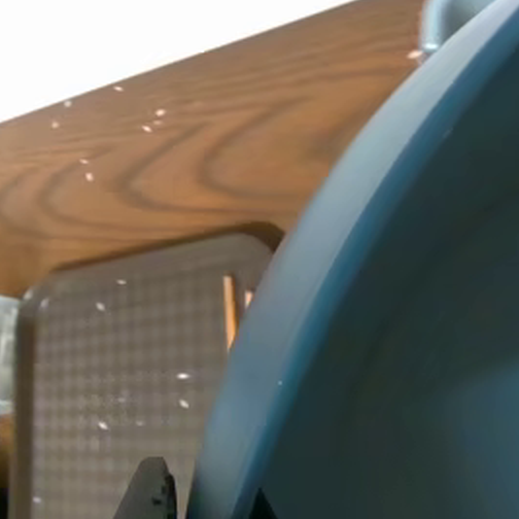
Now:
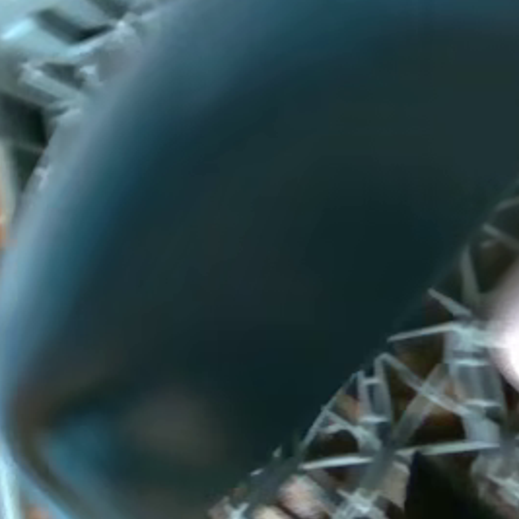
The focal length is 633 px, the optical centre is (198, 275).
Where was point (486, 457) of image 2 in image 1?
out of view
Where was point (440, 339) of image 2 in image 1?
out of view
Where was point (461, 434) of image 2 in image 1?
out of view
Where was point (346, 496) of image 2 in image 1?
out of view
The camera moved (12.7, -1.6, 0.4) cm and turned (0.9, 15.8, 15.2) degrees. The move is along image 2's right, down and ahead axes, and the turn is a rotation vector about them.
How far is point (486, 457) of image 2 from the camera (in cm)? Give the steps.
Same point in image 1: out of view, so can't triangulate
Estimated depth ~ 28.8 cm
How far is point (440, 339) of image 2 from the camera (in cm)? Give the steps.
Same point in image 1: out of view, so can't triangulate
Estimated depth ~ 29.6 cm
